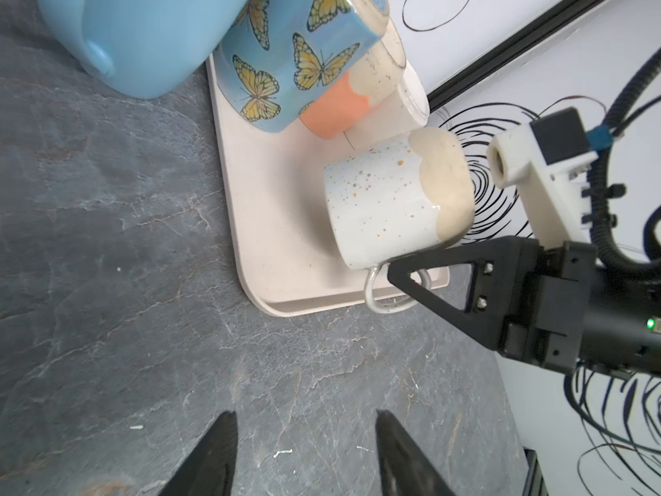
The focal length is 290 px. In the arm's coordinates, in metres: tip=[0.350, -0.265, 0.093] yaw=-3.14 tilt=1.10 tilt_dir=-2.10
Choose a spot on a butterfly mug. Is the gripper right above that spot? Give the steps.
Butterfly mug: pixel (290, 66)
Spot straight below the gripper: (186, 415)
Offset right in the picture ≈ 0.011 m
Offset up in the picture ≈ 0.203 m
Picture right, in the arm's axes = (cos(yaw), sin(yaw)) = (cos(-3.14), sin(-3.14)) = (-1.000, -0.002)
Picture up, in the arm's axes = (-sin(yaw), cos(yaw)) = (0.002, -1.000)
Move = offset right · picture right + offset up · picture up = 0.011 · (-1.000, -0.002) + 0.203 · (0.002, -1.000) = (-0.011, -0.203) m
Target = tip + move = (0.350, -0.265) + (-0.011, -0.203) = (0.339, -0.468) m
Length of the move = √((-0.011)² + (-0.203)²) = 0.203 m
Lined up (within 0.02 m)? 0.203 ≥ 0.02, so no
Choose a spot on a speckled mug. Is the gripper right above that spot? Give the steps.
Speckled mug: pixel (388, 203)
Spot straight below the gripper: (186, 415)
Offset right in the picture ≈ 0.076 m
Offset up in the picture ≈ 0.116 m
Picture right, in the arm's axes = (cos(yaw), sin(yaw)) = (cos(-3.14), sin(-3.14)) = (-1.000, -0.002)
Picture up, in the arm's axes = (-sin(yaw), cos(yaw)) = (0.002, -1.000)
Move = offset right · picture right + offset up · picture up = 0.076 · (-1.000, -0.002) + 0.116 · (0.002, -1.000) = (-0.076, -0.116) m
Target = tip + move = (0.350, -0.265) + (-0.076, -0.116) = (0.274, -0.381) m
Length of the move = √((-0.076)² + (-0.116)²) = 0.139 m
Lined up (within 0.02 m)? 0.139 ≥ 0.02, so no
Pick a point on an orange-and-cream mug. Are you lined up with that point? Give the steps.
Orange-and-cream mug: pixel (337, 111)
Spot straight below the gripper: (186, 415)
Offset right in the picture ≈ 0.092 m
Offset up in the picture ≈ 0.248 m
Picture right, in the arm's axes = (cos(yaw), sin(yaw)) = (cos(-3.14), sin(-3.14)) = (-1.000, -0.002)
Picture up, in the arm's axes = (-sin(yaw), cos(yaw)) = (0.002, -1.000)
Move = offset right · picture right + offset up · picture up = 0.092 · (-1.000, -0.002) + 0.248 · (0.002, -1.000) = (-0.092, -0.248) m
Target = tip + move = (0.350, -0.265) + (-0.092, -0.248) = (0.258, -0.513) m
Length of the move = √((-0.092)² + (-0.248)²) = 0.265 m
Lined up (within 0.02 m)? 0.265 ≥ 0.02, so no
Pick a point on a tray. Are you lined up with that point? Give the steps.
Tray: pixel (255, 247)
Spot straight below the gripper: (186, 415)
Offset right in the picture ≈ 0.032 m
Offset up in the picture ≈ 0.100 m
Picture right, in the arm's axes = (cos(yaw), sin(yaw)) = (cos(-3.14), sin(-3.14)) = (-1.000, -0.002)
Picture up, in the arm's axes = (-sin(yaw), cos(yaw)) = (0.002, -1.000)
Move = offset right · picture right + offset up · picture up = 0.032 · (-1.000, -0.002) + 0.100 · (0.002, -1.000) = (-0.032, -0.100) m
Target = tip + move = (0.350, -0.265) + (-0.032, -0.100) = (0.318, -0.365) m
Length of the move = √((-0.032)² + (-0.100)²) = 0.105 m
Lined up (within 0.02 m)? 0.105 ≥ 0.02, so no
